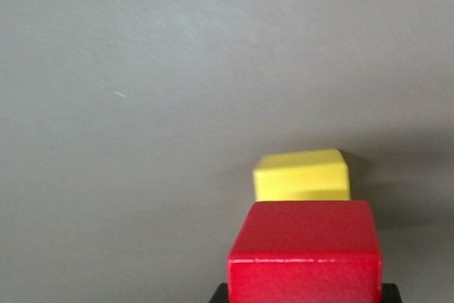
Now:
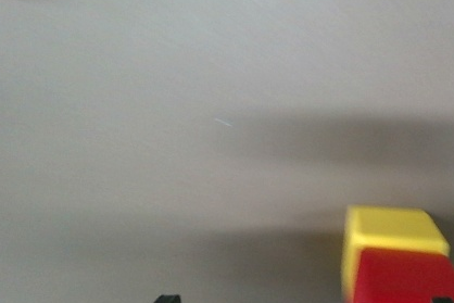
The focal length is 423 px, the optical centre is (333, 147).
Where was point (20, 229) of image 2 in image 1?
out of view
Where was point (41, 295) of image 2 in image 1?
out of view
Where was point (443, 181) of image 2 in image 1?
[348, 122]
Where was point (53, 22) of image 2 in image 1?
out of view
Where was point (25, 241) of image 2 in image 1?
out of view
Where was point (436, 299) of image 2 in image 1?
on the gripper
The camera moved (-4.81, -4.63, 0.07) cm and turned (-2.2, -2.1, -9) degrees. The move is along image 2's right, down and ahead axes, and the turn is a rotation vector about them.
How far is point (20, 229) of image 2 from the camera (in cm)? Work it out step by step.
In image 1: out of view, so can't triangulate
Depth ~ 27.2 cm
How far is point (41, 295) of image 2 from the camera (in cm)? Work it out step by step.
In image 1: out of view, so can't triangulate
Depth ~ 28.1 cm
